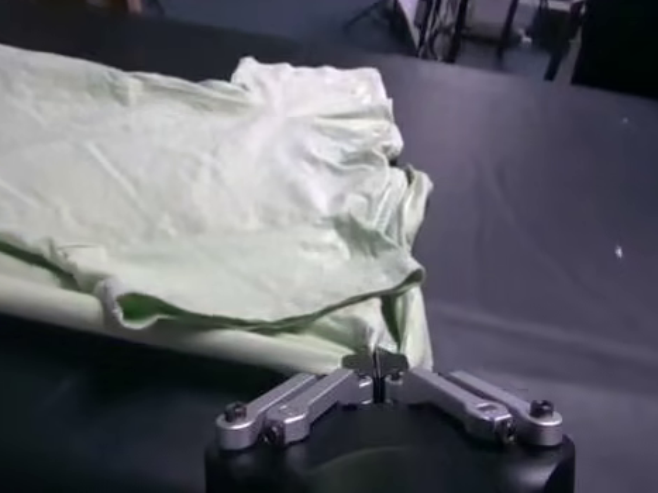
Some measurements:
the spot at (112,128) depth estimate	0.398 m
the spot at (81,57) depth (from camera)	0.539 m
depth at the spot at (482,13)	3.576 m
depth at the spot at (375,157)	0.368 m
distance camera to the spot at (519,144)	0.465 m
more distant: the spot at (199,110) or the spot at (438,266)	the spot at (199,110)
